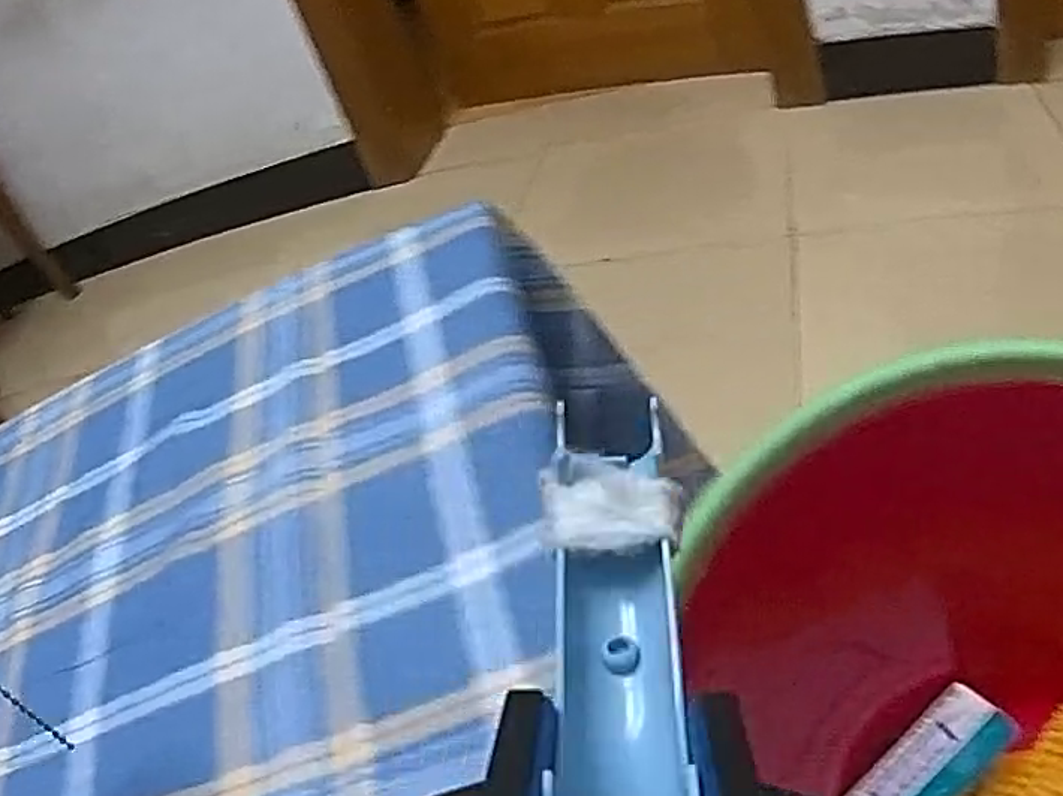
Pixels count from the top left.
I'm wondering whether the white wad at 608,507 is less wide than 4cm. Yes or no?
Yes

